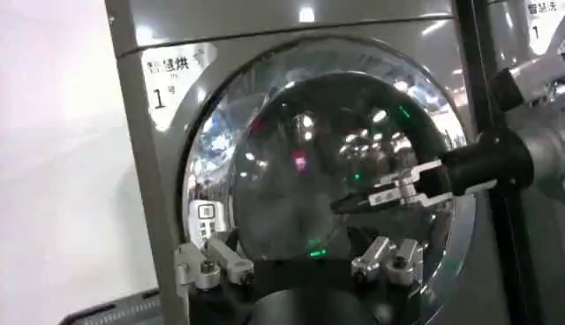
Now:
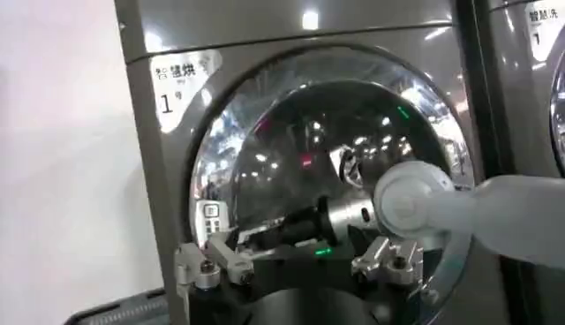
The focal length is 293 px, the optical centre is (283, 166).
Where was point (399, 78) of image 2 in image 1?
[396, 71]
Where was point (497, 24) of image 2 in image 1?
[496, 17]
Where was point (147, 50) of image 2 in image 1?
[139, 43]
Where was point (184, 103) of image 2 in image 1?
[178, 98]
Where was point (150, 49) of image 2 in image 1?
[141, 41]
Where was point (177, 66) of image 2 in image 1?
[170, 60]
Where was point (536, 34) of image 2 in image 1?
[535, 26]
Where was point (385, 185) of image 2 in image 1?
moved
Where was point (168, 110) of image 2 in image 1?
[160, 106]
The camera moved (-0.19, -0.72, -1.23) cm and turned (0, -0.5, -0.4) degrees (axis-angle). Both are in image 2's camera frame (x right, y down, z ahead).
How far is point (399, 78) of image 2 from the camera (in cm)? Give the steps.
Match in image 1: (396, 71)
Lens distortion: small
Corrected for the turn = (396, 71) rotated by (0, 0.5, 0.4) degrees = (400, 71)
Parallax in y = 71 - 78 = -7 px, too small to triangulate
Depth by eye: about 53.7 cm
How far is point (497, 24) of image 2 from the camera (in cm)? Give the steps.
Match in image 1: (496, 17)
Lens distortion: small
Corrected for the turn = (496, 17) rotated by (0, 0.5, 0.4) degrees = (501, 18)
Parallax in y = 18 - 24 = -6 px, too small to triangulate
Depth by eye: about 58.6 cm
